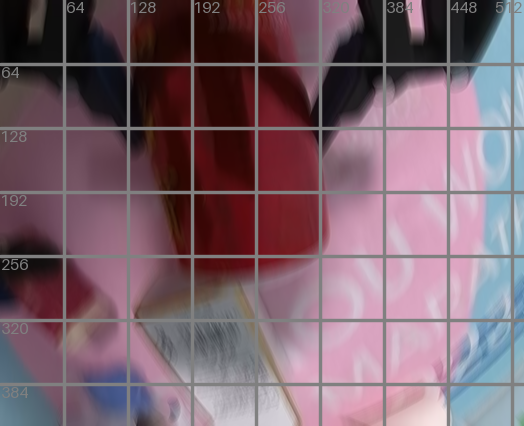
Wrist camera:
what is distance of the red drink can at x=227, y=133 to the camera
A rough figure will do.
8cm
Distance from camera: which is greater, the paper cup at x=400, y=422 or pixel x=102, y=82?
the paper cup at x=400, y=422
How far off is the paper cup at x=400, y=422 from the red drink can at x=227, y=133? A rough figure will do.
25cm
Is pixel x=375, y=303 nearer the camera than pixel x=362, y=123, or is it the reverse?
pixel x=362, y=123
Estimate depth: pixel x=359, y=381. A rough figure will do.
19cm
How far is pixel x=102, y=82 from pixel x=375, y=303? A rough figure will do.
19cm
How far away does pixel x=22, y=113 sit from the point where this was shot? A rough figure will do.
12cm
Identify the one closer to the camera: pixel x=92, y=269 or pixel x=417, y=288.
pixel x=92, y=269
